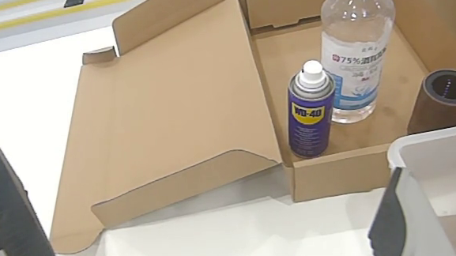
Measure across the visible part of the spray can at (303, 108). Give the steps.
Real span ≈ 4.1 cm
Endpoints: (288, 108), (332, 108)
Apparent span = 332 - 288 = 44 px
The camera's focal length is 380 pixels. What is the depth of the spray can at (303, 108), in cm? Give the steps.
Depth = focal length · real span / apparent span = 380 · 4.1 / 44 = 35.4 cm
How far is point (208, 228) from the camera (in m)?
0.40
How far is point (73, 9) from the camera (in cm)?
243.8
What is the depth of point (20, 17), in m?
2.52
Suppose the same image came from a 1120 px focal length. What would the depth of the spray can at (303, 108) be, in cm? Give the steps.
Depth = focal length · real span / apparent span = 1120 · 4.1 / 44 = 104.4 cm
